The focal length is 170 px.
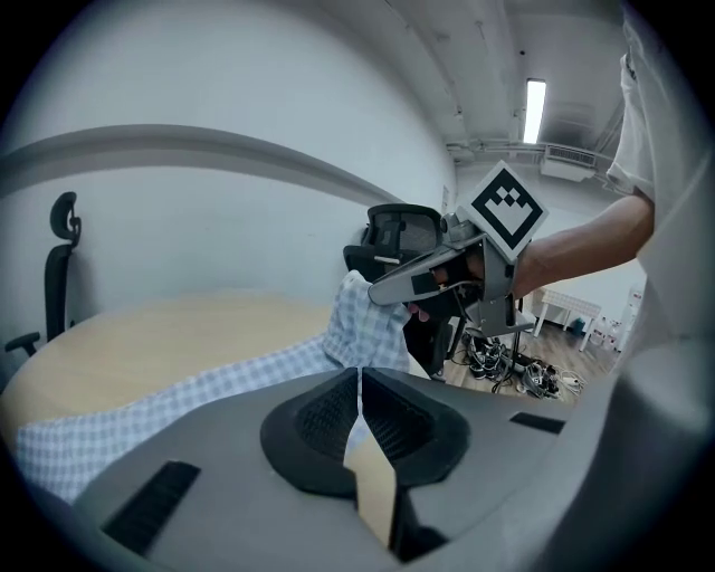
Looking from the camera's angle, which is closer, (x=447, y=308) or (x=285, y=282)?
(x=447, y=308)

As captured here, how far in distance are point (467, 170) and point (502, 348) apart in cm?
374.3

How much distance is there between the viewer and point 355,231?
1532 mm

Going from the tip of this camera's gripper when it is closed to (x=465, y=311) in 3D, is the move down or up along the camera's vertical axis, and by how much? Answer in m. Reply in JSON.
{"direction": "up", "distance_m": 0.026}

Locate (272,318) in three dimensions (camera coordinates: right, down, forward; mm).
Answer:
(-234, 90, 423)

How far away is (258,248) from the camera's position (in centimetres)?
94.5

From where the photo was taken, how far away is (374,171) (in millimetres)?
1327

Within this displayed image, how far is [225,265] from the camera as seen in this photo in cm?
81.5

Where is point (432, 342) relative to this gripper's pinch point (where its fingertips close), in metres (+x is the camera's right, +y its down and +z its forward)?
(0.321, 0.198, 0.584)

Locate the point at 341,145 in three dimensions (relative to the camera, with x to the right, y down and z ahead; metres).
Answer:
(-0.126, -1.020, 1.019)

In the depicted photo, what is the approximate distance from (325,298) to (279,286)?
0.445 m

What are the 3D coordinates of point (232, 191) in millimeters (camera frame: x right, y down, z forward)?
(-702, -528, 744)

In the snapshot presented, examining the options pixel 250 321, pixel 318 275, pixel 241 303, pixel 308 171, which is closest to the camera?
pixel 250 321

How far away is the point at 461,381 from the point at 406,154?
2352 mm

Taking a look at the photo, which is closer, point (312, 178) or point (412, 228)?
point (412, 228)

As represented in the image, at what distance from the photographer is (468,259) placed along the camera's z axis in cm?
13.8

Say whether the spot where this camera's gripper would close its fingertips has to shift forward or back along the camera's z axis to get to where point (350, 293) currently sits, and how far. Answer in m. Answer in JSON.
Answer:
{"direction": "forward", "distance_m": 0.088}

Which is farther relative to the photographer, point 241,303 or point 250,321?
point 241,303

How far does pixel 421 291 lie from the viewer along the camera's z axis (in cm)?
15.6

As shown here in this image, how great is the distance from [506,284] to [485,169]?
447.4cm

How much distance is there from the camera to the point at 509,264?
0.110 m

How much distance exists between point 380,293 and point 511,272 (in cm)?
12.3

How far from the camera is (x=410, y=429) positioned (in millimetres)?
62

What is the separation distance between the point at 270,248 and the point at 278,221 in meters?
0.182

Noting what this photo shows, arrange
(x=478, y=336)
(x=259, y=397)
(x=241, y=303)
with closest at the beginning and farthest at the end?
1. (x=259, y=397)
2. (x=241, y=303)
3. (x=478, y=336)

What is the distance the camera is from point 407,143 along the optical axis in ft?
5.182

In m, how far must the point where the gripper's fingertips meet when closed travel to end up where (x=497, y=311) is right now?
0.134
